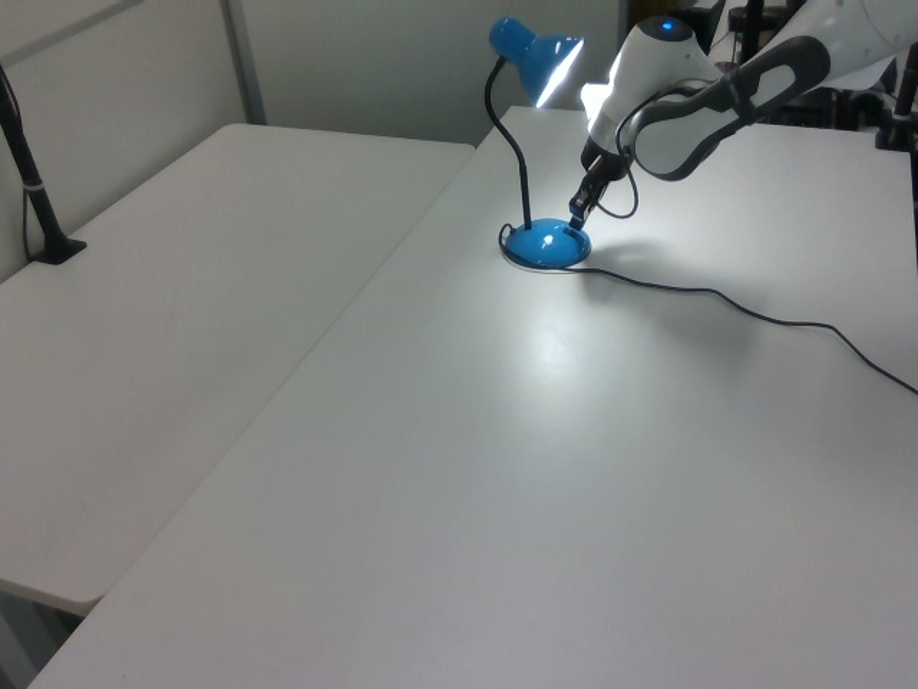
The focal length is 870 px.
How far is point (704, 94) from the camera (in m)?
1.026
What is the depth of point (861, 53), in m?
0.948
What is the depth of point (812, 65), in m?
0.953
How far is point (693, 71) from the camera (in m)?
1.114
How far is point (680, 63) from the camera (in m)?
1.112
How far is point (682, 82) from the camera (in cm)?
112.4
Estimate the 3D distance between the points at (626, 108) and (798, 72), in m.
0.259
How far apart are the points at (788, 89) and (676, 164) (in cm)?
15.5
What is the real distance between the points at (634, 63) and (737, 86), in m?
0.169
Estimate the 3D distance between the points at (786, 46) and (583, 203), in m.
0.395
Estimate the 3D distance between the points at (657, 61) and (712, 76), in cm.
7.4
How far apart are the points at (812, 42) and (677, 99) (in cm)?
17.5
